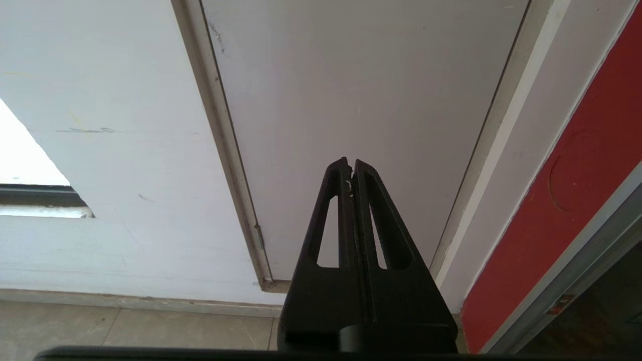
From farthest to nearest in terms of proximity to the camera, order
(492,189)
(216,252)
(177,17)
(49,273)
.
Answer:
(49,273)
(216,252)
(492,189)
(177,17)

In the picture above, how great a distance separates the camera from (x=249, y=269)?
1.00m

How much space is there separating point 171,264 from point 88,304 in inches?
20.88

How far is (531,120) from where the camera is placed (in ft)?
1.89

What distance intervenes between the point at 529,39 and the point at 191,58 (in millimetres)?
552

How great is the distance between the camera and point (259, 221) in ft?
2.91

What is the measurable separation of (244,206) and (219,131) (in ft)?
0.79

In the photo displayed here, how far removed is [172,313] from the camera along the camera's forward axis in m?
1.22

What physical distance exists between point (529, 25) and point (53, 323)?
169.9 cm

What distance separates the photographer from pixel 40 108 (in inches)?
25.14

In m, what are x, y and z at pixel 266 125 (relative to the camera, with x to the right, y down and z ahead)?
(-0.117, -0.114, 0.664)

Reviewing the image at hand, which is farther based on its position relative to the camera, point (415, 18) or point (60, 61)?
point (60, 61)

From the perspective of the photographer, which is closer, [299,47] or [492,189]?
[299,47]

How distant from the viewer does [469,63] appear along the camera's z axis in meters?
0.55

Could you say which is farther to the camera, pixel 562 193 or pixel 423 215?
pixel 423 215

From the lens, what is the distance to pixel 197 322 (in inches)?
46.95

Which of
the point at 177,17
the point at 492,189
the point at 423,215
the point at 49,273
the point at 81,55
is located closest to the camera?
the point at 177,17

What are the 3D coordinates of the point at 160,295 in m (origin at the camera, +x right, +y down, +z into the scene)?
(-0.596, 0.418, 1.174)

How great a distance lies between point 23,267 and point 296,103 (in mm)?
1188

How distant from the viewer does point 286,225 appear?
2.916 feet

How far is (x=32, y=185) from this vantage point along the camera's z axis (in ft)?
3.00

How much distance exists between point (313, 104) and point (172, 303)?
38.48 inches

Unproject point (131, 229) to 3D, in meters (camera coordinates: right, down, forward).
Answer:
(-0.536, 0.137, 0.898)
